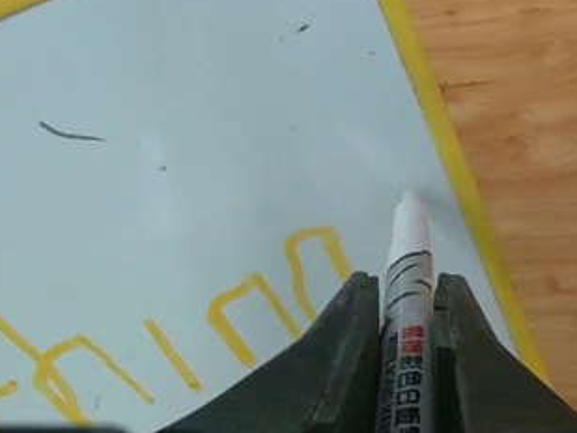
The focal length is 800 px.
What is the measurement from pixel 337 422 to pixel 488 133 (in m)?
0.335

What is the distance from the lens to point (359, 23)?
179mm

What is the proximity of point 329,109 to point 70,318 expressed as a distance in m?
0.081

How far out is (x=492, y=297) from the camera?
0.213 meters

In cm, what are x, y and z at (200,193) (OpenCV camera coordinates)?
(-1.9, -0.6, 19.4)

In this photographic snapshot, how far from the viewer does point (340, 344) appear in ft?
0.359

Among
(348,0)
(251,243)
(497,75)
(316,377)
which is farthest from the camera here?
(497,75)

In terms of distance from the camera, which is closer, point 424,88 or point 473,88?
point 424,88

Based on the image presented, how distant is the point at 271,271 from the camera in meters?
0.203

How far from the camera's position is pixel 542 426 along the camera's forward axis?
79 millimetres

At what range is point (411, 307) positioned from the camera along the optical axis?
12.9 cm

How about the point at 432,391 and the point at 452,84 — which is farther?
the point at 452,84

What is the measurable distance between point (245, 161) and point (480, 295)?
0.074 meters

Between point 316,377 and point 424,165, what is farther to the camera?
point 424,165

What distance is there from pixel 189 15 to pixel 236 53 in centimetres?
1.2

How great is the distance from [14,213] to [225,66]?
2.31 inches

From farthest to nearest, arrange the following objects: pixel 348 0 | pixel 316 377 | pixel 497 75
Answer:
pixel 497 75
pixel 348 0
pixel 316 377

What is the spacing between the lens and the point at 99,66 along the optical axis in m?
0.182

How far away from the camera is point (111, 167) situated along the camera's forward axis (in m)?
0.191

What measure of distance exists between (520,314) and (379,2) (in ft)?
0.317

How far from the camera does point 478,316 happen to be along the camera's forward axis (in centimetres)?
12.1

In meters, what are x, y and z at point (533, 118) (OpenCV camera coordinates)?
(0.125, -0.050, 0.394)

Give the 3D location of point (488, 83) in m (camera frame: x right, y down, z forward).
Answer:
(0.106, -0.071, 0.411)
